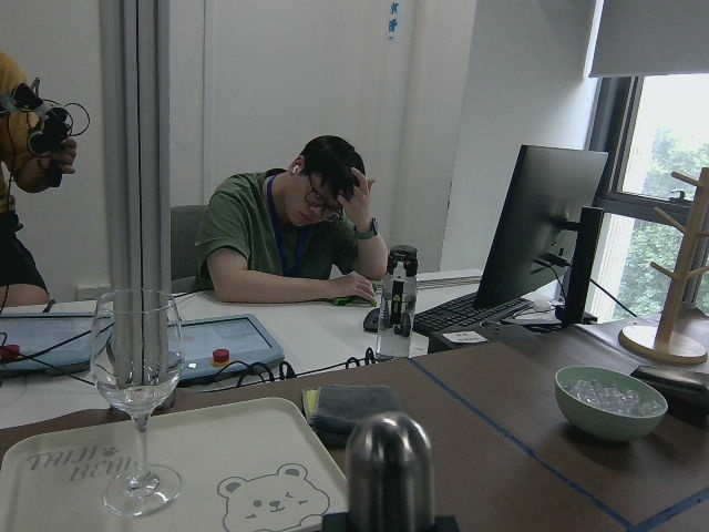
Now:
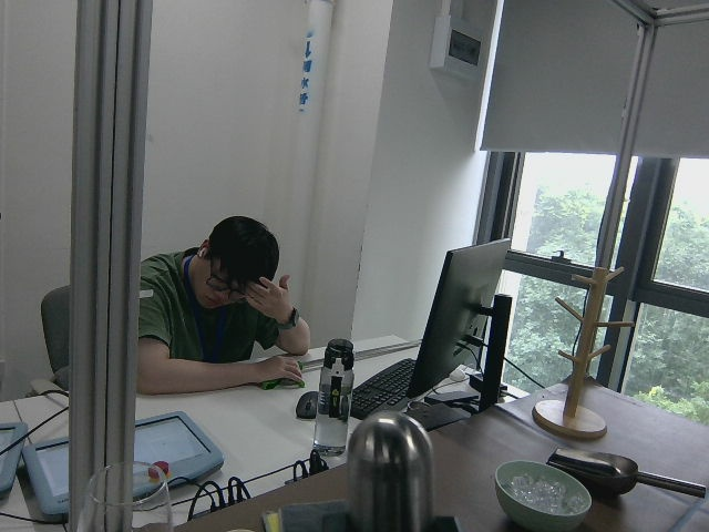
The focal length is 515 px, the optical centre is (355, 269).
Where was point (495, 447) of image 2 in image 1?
[567, 361]
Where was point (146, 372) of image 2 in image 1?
[223, 281]
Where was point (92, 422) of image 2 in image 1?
[128, 270]
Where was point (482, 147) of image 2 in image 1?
[592, 74]
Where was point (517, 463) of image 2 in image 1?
[585, 369]
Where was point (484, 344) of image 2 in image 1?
[568, 263]
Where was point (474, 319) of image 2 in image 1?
[558, 236]
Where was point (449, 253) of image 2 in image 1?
[523, 147]
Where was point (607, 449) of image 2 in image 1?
[701, 371]
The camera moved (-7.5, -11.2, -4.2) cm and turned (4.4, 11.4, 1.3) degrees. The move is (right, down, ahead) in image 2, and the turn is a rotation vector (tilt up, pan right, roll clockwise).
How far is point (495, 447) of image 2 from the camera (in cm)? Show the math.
Same point in image 1: (567, 361)
Lens distortion: small
With the camera's turn undone = (567, 361) rotated by (-4.4, -11.4, -1.3) degrees = (460, 392)
Shift in y = 392 − 447 = -55 px
Pixels from centre = 392 − 269 = 123 px
Depth = (focal length × move down − pixels from centre × move ahead) ÷ shift = (515 × (-11.2) − 123 × (-4.2)) ÷ (-55) = (-5768 − (-516.6)) ÷ (-55) = -5251.4 ÷ (-55) = 95.5 cm
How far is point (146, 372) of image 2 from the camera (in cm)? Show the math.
Same point in image 1: (223, 281)
Lens distortion: small
With the camera's turn undone = (223, 281) rotated by (-4.4, -11.4, -1.3) degrees = (106, 328)
Shift in y = 328 − 372 = -44 px
Pixels from centre = 328 − 269 = 59 px
Depth = (focal length × move down − pixels from centre × move ahead) ÷ shift = (515 × (-11.2) − 59 × (-4.2)) ÷ (-44) = (-5768 − (-247.8)) ÷ (-44) = -5520.2 ÷ (-44) = 125.5 cm
